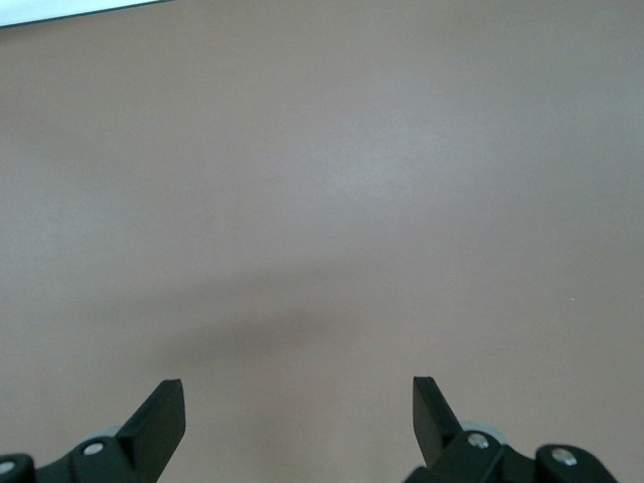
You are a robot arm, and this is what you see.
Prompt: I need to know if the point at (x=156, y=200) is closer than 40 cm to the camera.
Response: No

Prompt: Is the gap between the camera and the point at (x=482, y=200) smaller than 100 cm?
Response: Yes

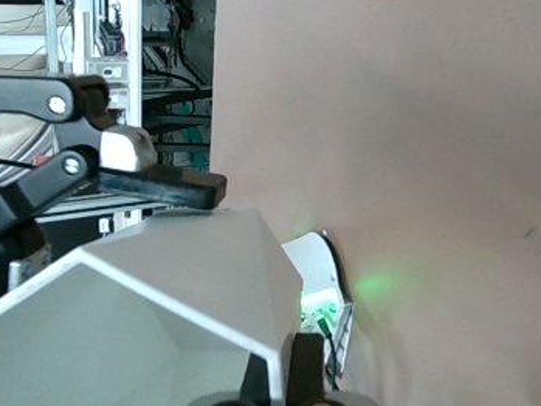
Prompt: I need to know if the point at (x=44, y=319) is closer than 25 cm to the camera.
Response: Yes

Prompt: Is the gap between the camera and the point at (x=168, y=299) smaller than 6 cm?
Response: No

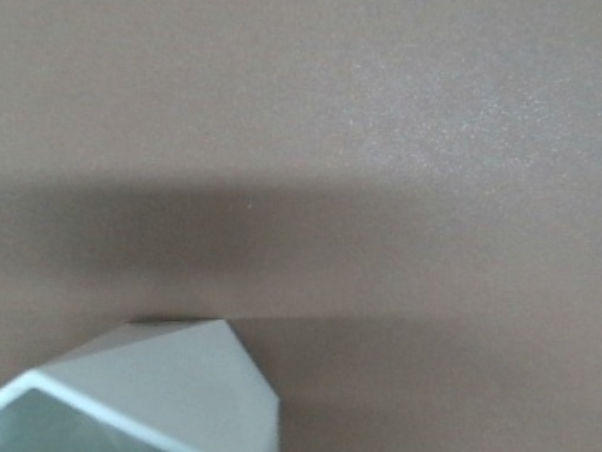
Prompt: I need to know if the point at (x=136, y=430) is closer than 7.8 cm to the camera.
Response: No

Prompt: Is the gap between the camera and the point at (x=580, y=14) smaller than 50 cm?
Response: Yes

